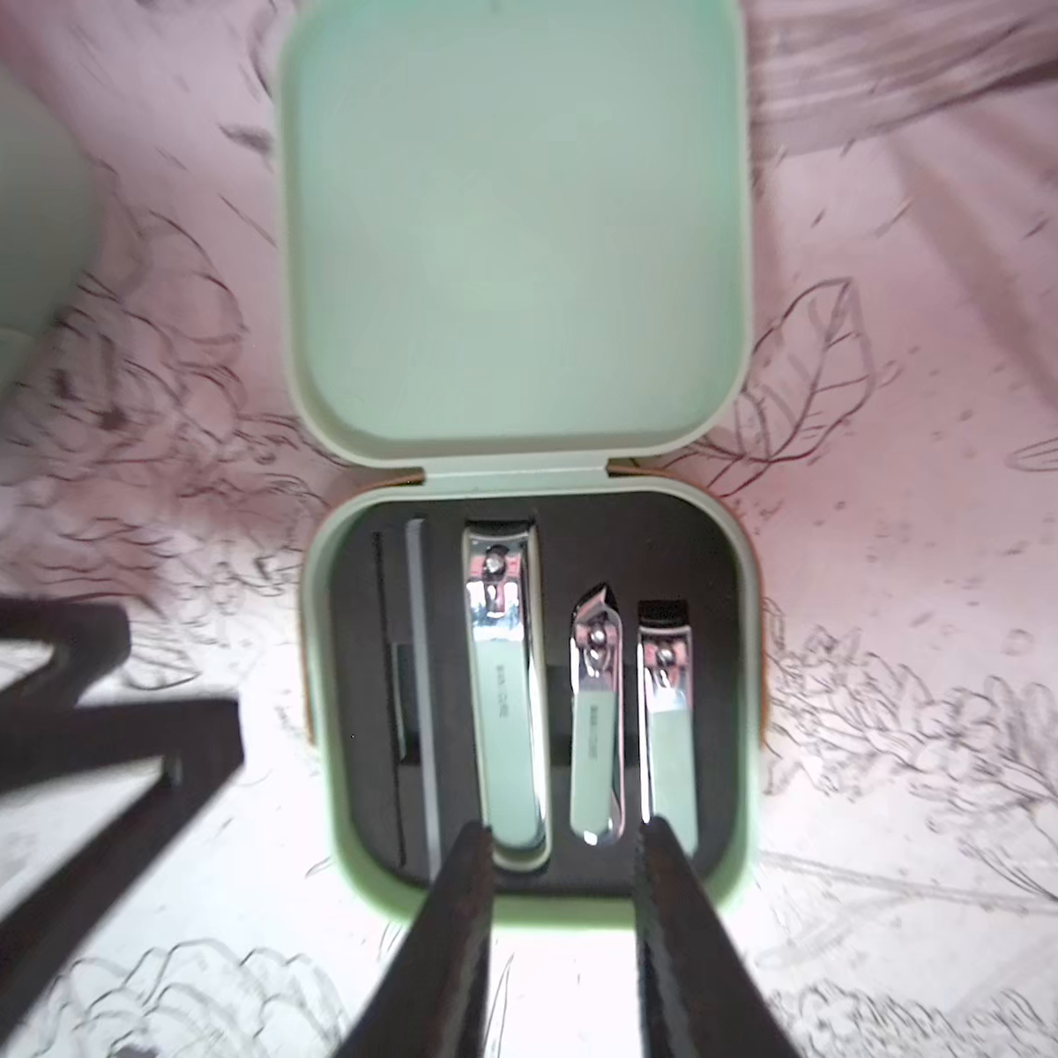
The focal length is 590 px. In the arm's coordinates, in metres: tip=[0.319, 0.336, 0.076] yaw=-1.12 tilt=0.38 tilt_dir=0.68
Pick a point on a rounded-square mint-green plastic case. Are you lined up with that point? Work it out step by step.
Rounded-square mint-green plastic case: pixel (515, 145)
Where the gripper would land: (586, 717)
Offset right in the image: about -0.019 m
Offset up in the image: about 0.128 m
Image right, in the arm's axes = (cos(yaw), sin(yaw)) = (cos(-1.12), sin(-1.12)) = (0.436, -0.900)
Image up, in the arm's axes = (-sin(yaw), cos(yaw)) = (0.900, 0.436)
Move = offset right * image right + offset up * image up = -0.019 * (0.436, -0.900) + 0.128 * (0.900, 0.436) = (0.107, 0.073) m
Target = tip + move = (0.319, 0.336) + (0.107, 0.073) = (0.426, 0.409) m
Length of the move = sqrt(0.107^2 + 0.073^2) = 0.130 m
Lined up (within 0.02 m)? 0.130 >= 0.02, so no
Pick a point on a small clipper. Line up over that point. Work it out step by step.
Small clipper: pixel (509, 703)
Where the gripper would land: (586, 717)
Offset right in the image: about -0.019 m
Offset up in the image: about 0.002 m
Image right, in the arm's axes = (cos(yaw), sin(yaw)) = (cos(-1.12), sin(-1.12)) = (0.436, -0.900)
Image up, in the arm's axes = (-sin(yaw), cos(yaw)) = (0.900, 0.436)
Move = offset right * image right + offset up * image up = -0.019 * (0.436, -0.900) + 0.002 * (0.900, 0.436) = (-0.006, 0.018) m
Target = tip + move = (0.319, 0.336) + (-0.006, 0.018) = (0.313, 0.354) m
Length of the move = sqrt((-0.006)^2 + 0.018^2) = 0.019 m
Lined up before moving (within 0.02 m)? 0.019 < 0.02, so yes
